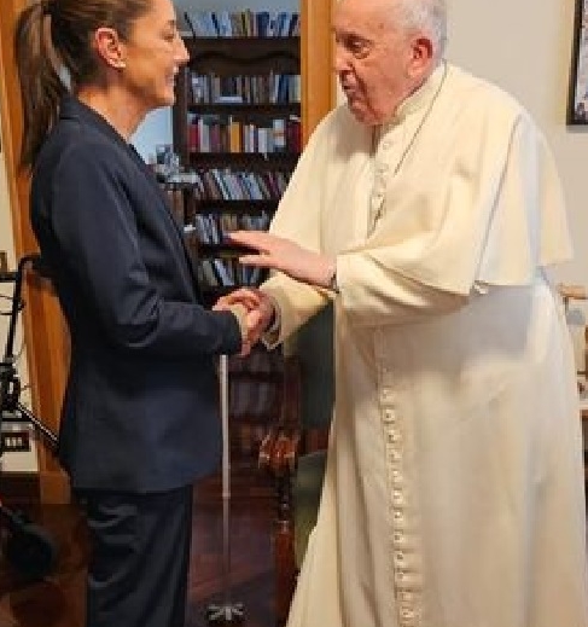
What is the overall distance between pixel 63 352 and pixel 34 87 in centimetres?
148

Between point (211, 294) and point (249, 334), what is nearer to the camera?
point (249, 334)

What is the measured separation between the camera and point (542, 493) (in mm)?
1581

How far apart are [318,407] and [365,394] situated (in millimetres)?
421

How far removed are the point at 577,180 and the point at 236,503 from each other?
5.46 ft

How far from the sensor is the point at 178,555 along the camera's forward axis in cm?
153

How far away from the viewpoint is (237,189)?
5870 mm

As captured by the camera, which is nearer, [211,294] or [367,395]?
[367,395]

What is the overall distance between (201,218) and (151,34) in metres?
4.65

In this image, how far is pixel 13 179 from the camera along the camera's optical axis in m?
2.50

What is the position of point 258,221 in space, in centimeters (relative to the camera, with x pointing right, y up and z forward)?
(-28, 73, 602)

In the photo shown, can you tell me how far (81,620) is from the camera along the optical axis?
7.13ft

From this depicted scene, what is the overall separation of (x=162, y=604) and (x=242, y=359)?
3.23 metres

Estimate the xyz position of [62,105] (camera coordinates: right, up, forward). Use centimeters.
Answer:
(-41, 37, 134)

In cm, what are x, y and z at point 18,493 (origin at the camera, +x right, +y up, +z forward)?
(-102, -66, 286)

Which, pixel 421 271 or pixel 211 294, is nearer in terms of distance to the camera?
pixel 421 271

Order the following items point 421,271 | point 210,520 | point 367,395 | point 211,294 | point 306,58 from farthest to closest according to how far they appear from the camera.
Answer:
point 211,294 → point 210,520 → point 306,58 → point 367,395 → point 421,271

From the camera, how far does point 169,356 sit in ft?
4.55

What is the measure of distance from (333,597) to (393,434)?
45 centimetres

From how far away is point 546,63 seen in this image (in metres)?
2.29

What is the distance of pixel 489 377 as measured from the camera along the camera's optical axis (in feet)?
4.90

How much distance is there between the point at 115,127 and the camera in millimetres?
1388

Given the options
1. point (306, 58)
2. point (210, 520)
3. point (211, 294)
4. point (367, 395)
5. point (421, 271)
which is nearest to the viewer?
point (421, 271)
